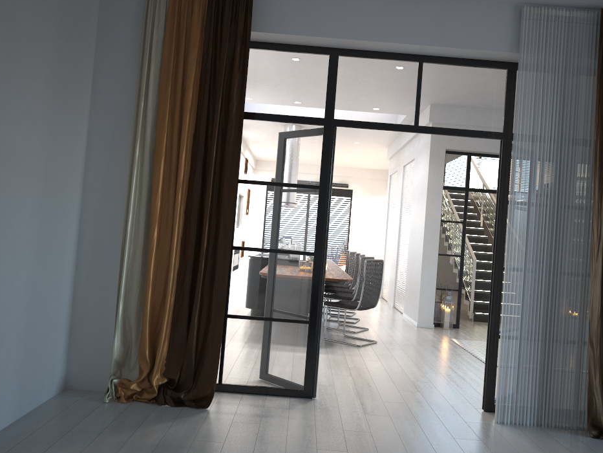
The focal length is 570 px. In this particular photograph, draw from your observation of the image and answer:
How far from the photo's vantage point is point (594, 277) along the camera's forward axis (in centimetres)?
398

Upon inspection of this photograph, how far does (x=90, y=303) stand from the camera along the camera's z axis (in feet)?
13.8

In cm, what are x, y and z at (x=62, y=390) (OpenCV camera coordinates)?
(-171, 117, 414)

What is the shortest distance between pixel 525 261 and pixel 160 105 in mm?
2877

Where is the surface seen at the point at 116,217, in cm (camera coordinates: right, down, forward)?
(-135, -7, 420)

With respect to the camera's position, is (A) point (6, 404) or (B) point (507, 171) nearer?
(A) point (6, 404)

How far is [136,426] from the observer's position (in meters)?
3.52

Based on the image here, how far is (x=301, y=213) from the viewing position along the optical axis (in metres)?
4.42

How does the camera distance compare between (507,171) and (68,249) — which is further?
(507,171)

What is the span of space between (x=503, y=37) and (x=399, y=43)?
30.3 inches

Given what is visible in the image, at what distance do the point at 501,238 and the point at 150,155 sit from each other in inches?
107

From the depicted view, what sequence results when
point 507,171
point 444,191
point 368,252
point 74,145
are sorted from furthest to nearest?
point 368,252
point 444,191
point 507,171
point 74,145

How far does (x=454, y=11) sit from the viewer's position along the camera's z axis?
166 inches

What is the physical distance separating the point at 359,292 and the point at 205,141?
163 inches

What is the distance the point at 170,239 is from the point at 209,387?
3.48ft

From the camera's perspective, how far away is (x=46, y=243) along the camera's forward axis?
145 inches

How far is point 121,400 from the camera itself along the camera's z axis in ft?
12.9

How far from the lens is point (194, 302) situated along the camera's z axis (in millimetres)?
4022

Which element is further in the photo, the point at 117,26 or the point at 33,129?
the point at 117,26

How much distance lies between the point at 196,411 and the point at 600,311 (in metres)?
2.87

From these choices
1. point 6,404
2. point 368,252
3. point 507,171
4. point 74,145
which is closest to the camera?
point 6,404

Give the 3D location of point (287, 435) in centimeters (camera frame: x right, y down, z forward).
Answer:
(-8, 129, 356)

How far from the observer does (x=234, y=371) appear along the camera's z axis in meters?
4.40
